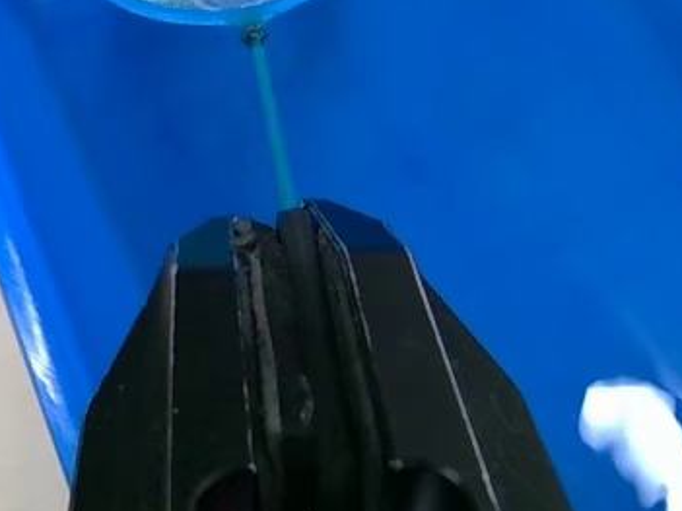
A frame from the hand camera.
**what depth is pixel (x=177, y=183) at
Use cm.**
19.7 cm

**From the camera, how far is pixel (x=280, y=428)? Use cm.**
6.3 cm

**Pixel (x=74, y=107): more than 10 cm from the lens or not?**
yes

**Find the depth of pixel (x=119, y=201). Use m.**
0.199 m

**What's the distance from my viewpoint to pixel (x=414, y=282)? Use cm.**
7.0 cm

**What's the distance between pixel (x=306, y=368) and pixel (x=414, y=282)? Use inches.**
0.5 in

